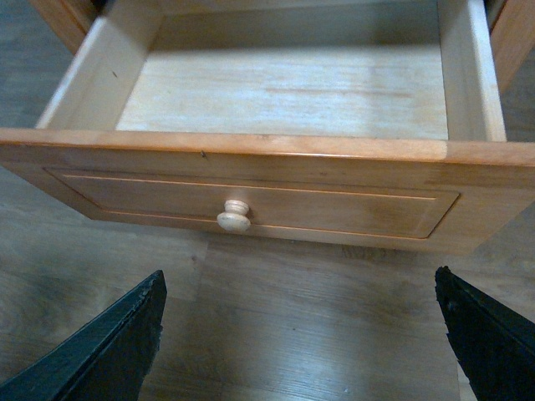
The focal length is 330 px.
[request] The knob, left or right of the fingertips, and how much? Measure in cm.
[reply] 3.3 cm to the left
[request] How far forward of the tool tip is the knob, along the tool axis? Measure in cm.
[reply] 12.3 cm
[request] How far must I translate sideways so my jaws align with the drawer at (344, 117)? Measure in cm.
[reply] 6.3 cm to the right
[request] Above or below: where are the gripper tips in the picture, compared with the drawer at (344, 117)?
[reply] below
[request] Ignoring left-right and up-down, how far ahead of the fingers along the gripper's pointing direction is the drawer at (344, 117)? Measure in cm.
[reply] 23.6 cm
